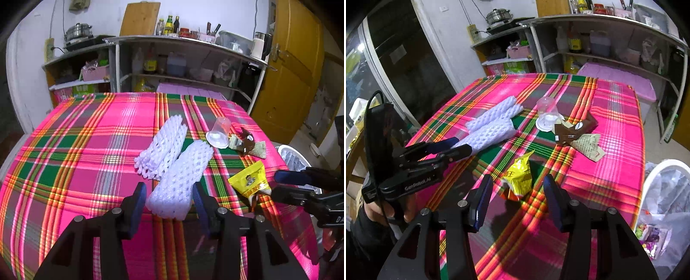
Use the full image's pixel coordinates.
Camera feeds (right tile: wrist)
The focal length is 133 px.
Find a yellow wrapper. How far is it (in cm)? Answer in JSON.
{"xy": [518, 176], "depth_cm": 13.1}
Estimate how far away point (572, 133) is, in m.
0.155
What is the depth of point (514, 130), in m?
0.198
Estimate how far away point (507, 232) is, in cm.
12.2
